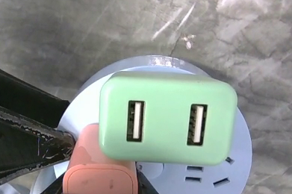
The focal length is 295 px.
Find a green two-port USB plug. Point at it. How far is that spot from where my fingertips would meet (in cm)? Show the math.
Where the fingertips would meet: at (103, 177), depth ≈ 14.9 cm
Green two-port USB plug: at (168, 119), depth ≈ 8.8 cm
Forward = object depth - fingertip depth = 8.8 - 14.9 = -6.1 cm
Right of the fingertips ≈ 2.2 cm
Down from the fingertips ≈ -2.5 cm
Total distance = sqrt(forward^2 + right^2 + down^2) = sqrt((-6.1)^2 + 2.2^2 + (-2.5)^2) = 6.9 cm
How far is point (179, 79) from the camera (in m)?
0.086
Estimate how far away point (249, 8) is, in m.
0.156
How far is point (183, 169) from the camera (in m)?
0.142
